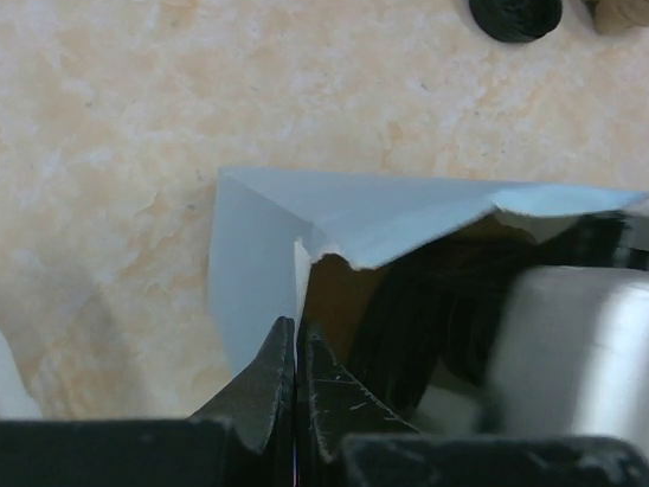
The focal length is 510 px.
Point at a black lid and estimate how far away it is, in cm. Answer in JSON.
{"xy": [513, 6], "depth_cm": 48.9}
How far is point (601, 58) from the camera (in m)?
0.528
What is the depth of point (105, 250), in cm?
36.3
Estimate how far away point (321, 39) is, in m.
0.448
